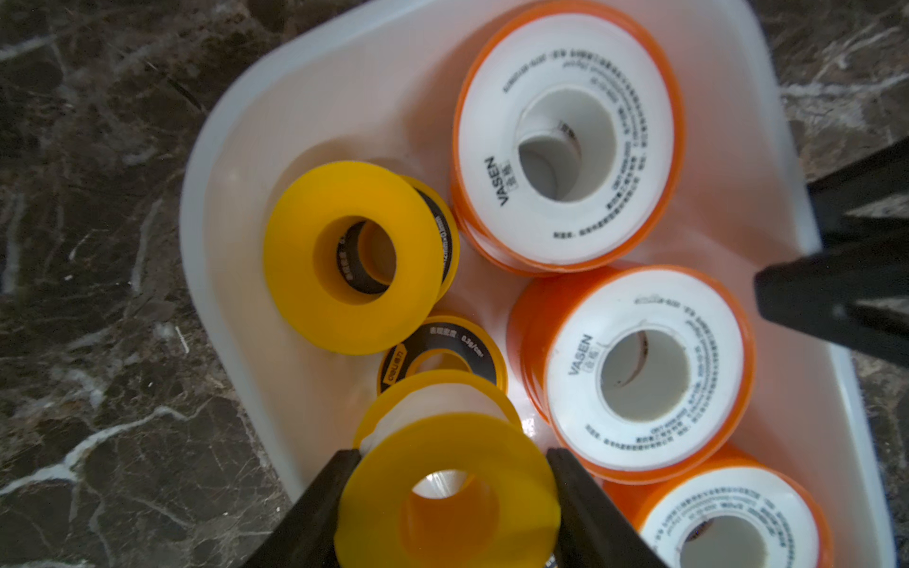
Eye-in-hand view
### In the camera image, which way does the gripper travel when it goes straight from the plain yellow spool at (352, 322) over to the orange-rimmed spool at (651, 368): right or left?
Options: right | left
right

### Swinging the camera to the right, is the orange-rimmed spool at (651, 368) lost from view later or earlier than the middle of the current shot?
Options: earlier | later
later

